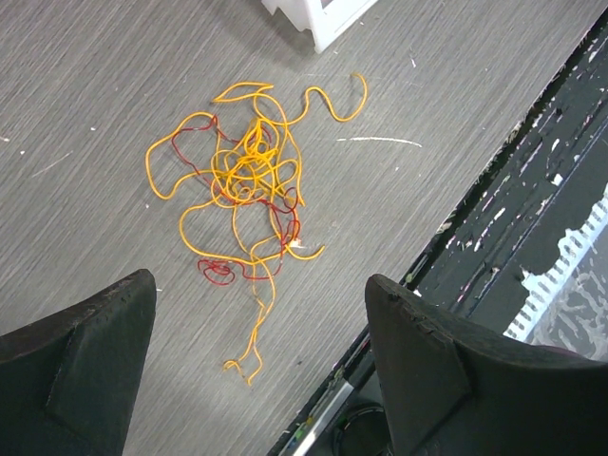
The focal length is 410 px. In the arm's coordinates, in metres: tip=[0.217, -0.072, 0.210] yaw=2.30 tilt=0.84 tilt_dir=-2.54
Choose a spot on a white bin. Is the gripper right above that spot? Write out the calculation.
White bin: pixel (314, 19)
Where the gripper would land: (229, 241)
Error right in the image: about 0.058 m
Error up in the image: about 0.163 m
Image right, in the arm's axes = (cos(yaw), sin(yaw)) = (cos(2.30), sin(2.30)) = (-0.666, 0.746)
Image up, in the arm's axes = (-sin(yaw), cos(yaw)) = (-0.746, -0.666)
Move = error right * image right + error up * image up = 0.058 * (-0.666, 0.746) + 0.163 * (-0.746, -0.666) = (-0.160, -0.065) m
Goal = tip + move = (0.217, -0.072) + (-0.160, -0.065) = (0.057, -0.137) m
Length of the move = sqrt((-0.160)^2 + (-0.065)^2) = 0.173 m
Lined up (within 0.02 m)? 0.173 >= 0.02, so no
